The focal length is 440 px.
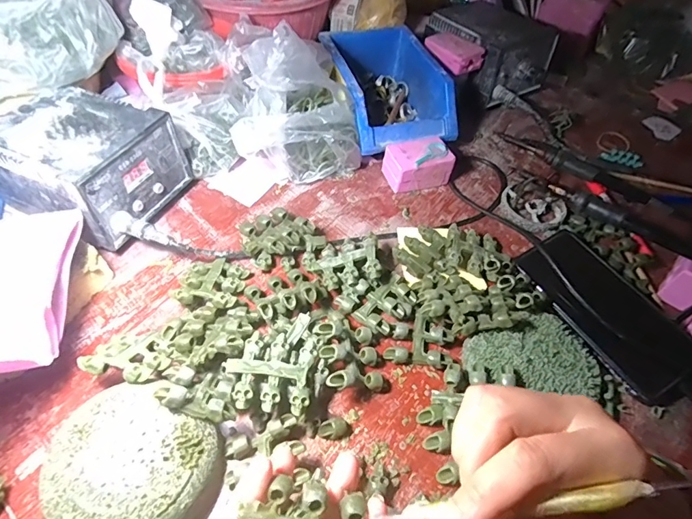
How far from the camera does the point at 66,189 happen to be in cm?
34.6

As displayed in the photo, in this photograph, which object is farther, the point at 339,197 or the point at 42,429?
the point at 339,197

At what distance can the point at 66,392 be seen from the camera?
0.33 metres

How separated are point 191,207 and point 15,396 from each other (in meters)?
0.22

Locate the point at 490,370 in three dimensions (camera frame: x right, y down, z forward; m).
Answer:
(0.114, 0.088, 0.344)

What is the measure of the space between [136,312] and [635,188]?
57.3cm

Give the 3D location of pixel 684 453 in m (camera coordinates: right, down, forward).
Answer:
(0.261, 0.150, 0.336)

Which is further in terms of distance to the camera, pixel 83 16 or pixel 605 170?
pixel 605 170

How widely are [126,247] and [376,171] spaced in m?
0.28

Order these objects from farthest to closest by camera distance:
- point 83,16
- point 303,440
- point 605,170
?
point 605,170, point 83,16, point 303,440

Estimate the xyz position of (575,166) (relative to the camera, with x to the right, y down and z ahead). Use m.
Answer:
(0.270, -0.110, 0.514)

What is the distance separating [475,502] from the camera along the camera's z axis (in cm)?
17.7

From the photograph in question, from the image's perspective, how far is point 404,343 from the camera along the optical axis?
380mm

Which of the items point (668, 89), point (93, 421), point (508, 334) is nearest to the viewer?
point (93, 421)

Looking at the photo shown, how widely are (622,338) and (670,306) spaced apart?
0.09 m

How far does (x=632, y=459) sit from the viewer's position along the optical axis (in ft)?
0.60

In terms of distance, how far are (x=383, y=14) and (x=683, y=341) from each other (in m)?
0.52

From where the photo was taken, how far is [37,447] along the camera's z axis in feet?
1.01

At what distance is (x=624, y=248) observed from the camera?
0.45m

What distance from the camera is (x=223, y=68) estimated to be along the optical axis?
0.49 meters

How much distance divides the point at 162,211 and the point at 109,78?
0.24 meters

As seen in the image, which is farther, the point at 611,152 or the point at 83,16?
the point at 611,152

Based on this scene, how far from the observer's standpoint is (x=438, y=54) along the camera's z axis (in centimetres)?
54.7
